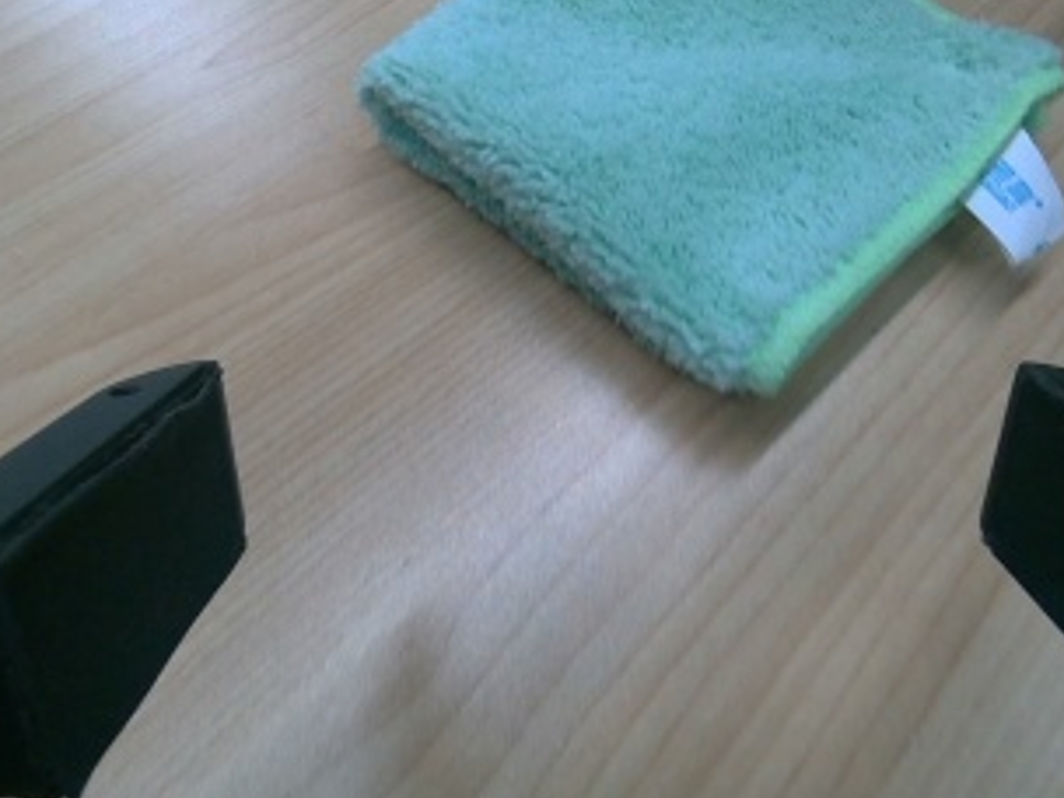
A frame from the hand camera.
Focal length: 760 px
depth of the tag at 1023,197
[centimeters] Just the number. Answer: 16
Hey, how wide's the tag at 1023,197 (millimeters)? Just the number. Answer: 22
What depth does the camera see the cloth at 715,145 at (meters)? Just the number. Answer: 0.17
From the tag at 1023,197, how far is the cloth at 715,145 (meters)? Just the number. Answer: 0.07
